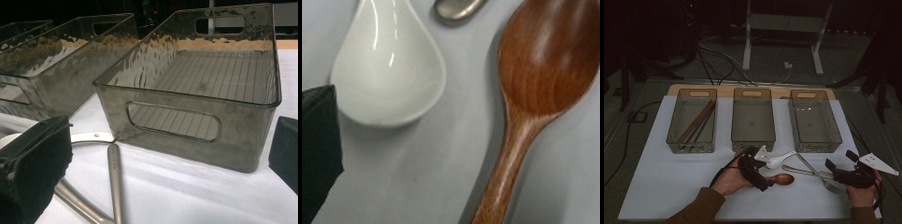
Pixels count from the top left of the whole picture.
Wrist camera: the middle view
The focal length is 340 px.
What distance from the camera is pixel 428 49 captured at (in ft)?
0.454

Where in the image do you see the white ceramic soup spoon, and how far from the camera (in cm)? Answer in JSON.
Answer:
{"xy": [388, 49], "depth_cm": 13.8}

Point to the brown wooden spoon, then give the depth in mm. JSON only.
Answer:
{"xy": [542, 73], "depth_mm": 136}

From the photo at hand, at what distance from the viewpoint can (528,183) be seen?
0.435ft

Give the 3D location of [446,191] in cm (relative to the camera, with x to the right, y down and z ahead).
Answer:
(-0.2, 2.9, 13.0)

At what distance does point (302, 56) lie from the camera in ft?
0.479

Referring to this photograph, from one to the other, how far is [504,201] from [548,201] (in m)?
0.020

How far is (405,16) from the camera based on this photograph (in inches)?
5.67

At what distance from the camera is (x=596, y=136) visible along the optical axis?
14.1 centimetres

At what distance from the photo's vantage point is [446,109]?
14.1cm

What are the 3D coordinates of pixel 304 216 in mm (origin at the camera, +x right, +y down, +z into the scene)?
(-32, 23, 76)

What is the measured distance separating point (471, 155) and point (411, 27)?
0.191 ft

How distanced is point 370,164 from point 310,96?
52 millimetres

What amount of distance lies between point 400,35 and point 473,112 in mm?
44

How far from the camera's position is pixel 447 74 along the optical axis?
0.147m

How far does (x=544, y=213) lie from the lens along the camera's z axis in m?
0.129
